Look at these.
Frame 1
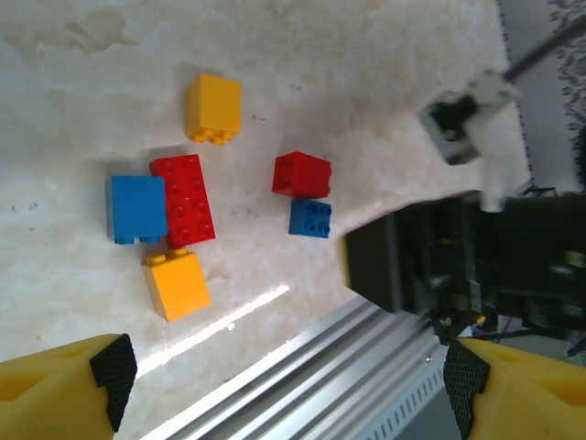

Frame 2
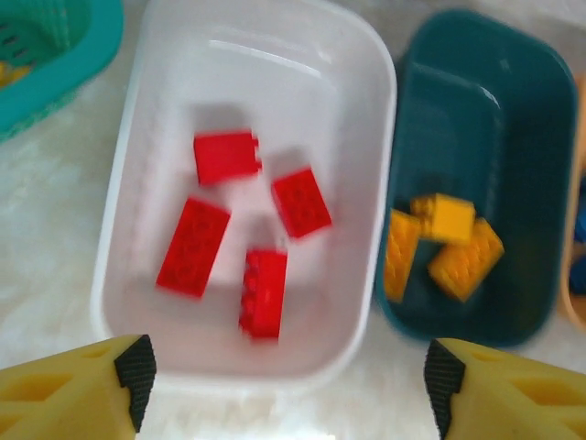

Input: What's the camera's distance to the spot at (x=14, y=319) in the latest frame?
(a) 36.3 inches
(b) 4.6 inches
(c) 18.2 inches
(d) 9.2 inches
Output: d
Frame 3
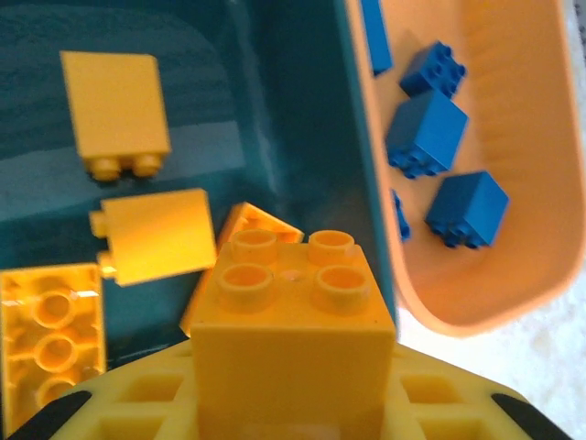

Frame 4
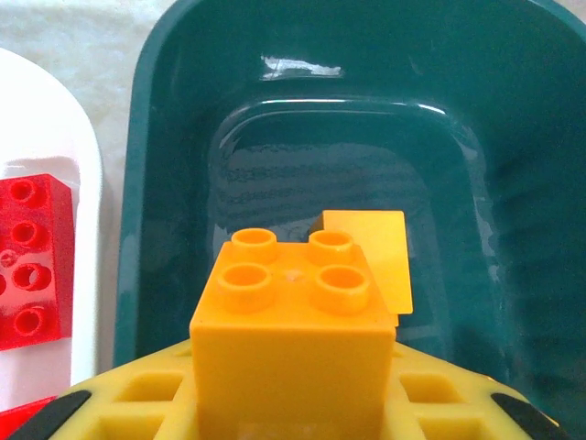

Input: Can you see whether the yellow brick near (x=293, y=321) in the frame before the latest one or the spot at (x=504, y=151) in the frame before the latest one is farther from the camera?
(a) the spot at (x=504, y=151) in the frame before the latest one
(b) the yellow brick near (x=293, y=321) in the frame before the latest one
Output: a
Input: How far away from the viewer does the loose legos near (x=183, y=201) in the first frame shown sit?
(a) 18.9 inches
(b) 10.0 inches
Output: b
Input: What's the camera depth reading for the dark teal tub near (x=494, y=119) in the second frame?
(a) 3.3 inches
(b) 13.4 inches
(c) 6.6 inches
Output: b
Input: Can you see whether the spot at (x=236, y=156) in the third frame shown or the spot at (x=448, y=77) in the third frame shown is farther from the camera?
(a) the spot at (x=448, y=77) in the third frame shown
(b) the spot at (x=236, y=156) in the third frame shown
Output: a
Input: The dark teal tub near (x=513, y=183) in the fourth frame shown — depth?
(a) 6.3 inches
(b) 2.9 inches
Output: a
